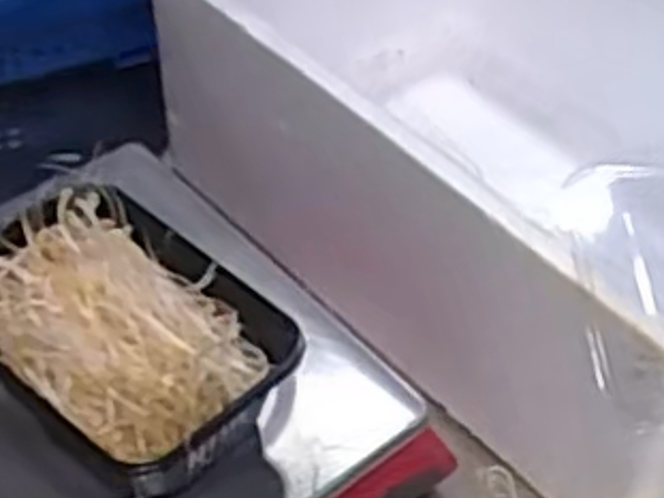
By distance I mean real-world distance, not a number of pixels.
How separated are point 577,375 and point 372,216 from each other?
186mm

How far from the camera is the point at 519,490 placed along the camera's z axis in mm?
756

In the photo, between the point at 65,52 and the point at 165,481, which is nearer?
the point at 165,481

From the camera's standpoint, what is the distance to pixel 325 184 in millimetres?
816

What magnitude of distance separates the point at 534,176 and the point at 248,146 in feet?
0.892

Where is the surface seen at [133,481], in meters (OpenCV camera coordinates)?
(-0.099, 0.117, 0.629)

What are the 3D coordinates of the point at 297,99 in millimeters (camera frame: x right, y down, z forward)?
(-21, -95, 777)

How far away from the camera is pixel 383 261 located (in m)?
0.809

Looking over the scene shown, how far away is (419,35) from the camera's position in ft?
3.298

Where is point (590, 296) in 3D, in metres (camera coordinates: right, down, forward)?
(0.134, 0.024, 0.619)

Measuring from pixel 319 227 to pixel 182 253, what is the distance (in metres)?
0.209

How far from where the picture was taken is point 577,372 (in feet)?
2.212

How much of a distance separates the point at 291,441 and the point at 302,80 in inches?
11.03

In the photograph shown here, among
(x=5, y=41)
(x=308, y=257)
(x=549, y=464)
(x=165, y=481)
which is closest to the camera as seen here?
(x=165, y=481)

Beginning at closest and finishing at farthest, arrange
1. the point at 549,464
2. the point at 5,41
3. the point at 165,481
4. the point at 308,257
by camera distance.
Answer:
the point at 165,481
the point at 549,464
the point at 308,257
the point at 5,41

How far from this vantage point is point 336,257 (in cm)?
85.3

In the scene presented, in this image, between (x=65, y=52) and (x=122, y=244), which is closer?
(x=122, y=244)

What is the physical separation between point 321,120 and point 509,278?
6.64 inches

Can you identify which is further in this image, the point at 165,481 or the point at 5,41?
the point at 5,41

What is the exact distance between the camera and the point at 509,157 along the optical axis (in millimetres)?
1010

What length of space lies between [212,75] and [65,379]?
290 mm

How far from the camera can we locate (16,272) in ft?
2.184

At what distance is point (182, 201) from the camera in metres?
0.820
